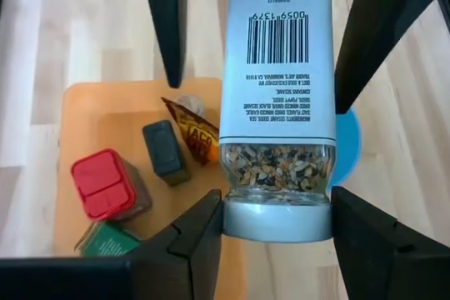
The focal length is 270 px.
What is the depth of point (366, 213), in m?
0.080
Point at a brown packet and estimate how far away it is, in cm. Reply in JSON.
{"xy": [199, 132], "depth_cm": 30.0}
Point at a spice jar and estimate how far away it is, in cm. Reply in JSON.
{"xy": [277, 134], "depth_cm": 9.6}
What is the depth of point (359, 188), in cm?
38.0
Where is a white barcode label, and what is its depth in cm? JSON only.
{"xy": [278, 32], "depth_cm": 10.4}
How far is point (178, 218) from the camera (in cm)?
7.8
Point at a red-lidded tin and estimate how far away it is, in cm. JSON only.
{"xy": [108, 182], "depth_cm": 26.7}
